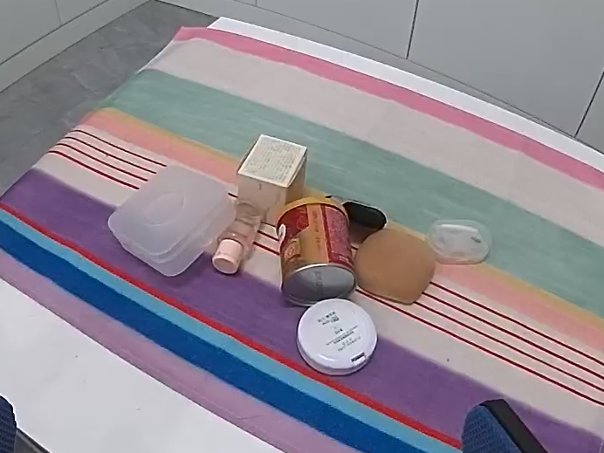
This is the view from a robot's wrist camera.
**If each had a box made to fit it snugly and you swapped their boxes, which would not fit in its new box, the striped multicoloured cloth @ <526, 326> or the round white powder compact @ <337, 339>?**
The striped multicoloured cloth

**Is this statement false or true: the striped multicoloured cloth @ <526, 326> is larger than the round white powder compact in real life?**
True

